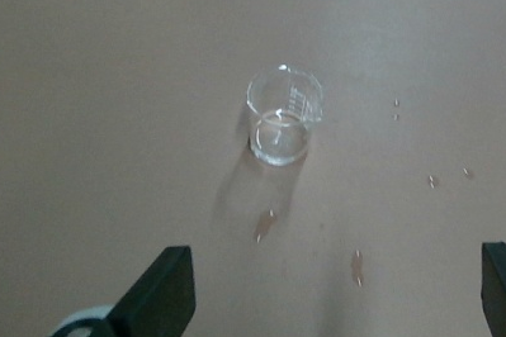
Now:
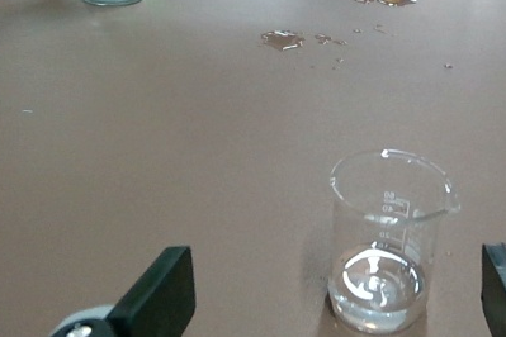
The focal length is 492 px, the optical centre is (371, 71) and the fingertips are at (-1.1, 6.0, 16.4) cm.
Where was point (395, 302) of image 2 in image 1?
[287, 149]
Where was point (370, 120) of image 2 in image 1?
[321, 1]
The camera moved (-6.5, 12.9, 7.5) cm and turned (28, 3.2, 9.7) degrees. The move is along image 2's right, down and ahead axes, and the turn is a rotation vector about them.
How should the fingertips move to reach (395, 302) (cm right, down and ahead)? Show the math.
Same point in image 1: (287, 149)
Lens distortion: small
Without the rotation = (287, 149) rotated by (-28, -3.2, -9.7) degrees = (276, 465)
Parallax in y = 465 - 302 = 163 px
Pixels from centre = 465 - 71 = 394 px
Depth = (focal length * move down - pixels from centre * move ahead) / parallax = (492 * 12.9 - 394 * 7.5) / 163 = (6346.8 - 2955) / 163 = 3391.8 / 163 = 20.8 cm
Right of the camera = (x - centre x) * depth / focal length = (395 - 371) * 20.8 / 492 = 1.0 cm
Down from the camera = (y - centre y) * depth / focal length = (302 - 71) * 20.8 / 492 = 9.8 cm
From the fingertips = (right, down, depth) - fingertips = (1.0, 9.8, 20.8) - (-1.1, 6.0, 16.4) = (2.1, 3.8, 4.4) cm
If I closed now, would that point be between the fingertips? no
